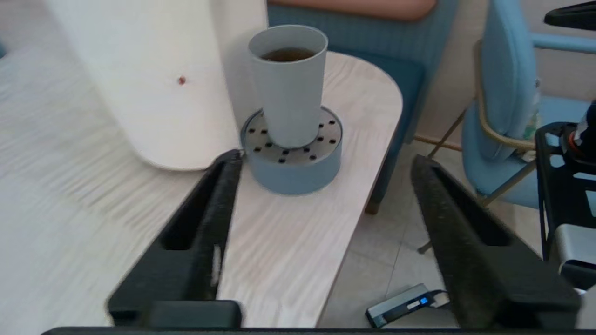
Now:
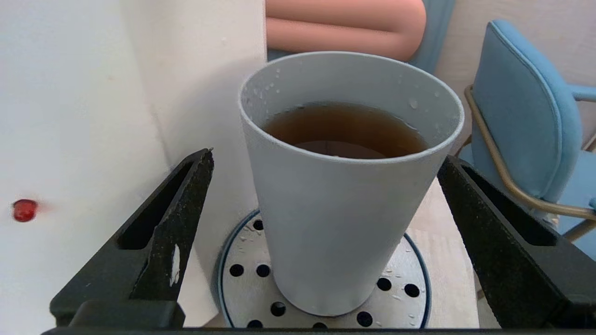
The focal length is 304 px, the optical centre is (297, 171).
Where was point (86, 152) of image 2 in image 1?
[198, 62]
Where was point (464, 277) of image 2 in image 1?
[379, 152]
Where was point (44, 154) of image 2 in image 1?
[186, 61]
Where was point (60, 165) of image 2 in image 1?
[190, 66]
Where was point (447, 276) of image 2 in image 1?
[370, 151]
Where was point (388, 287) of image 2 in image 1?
[322, 140]
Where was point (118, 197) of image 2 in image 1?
[205, 81]
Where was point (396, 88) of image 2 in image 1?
[317, 40]
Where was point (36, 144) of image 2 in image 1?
[185, 58]
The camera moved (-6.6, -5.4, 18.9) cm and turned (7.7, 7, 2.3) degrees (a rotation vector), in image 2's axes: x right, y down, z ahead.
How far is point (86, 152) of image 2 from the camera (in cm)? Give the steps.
In image 1: (198, 62)
Lens distortion: small
Without the rotation = (198, 62) rotated by (-7.7, -7, -2.3) degrees = (156, 107)
Disparity in x = 156 - 86 = 70 px
Pixels from centre = 156 - 297 = -141 px
Depth = (focal length * move right - pixels from centre * move ahead) / disparity = (304 * (-6.6) - (-141) * 18.9) / 70 = (-2006.4 - (-2664.9)) / 70 = 658.5 / 70 = 9.4 cm
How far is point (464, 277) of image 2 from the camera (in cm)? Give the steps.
In image 1: (379, 152)
Lens distortion: small
Without the rotation = (379, 152) rotated by (-7.7, -7, -2.3) degrees = (340, 190)
Disparity in x = 340 - 464 = -124 px
Pixels from centre = 340 - 297 = 43 px
Depth = (focal length * move right - pixels from centre * move ahead) / disparity = (304 * (-6.6) - 43 * 18.9) / (-124) = (-2006.4 - 812.7) / (-124) = -2819.1 / (-124) = 22.7 cm
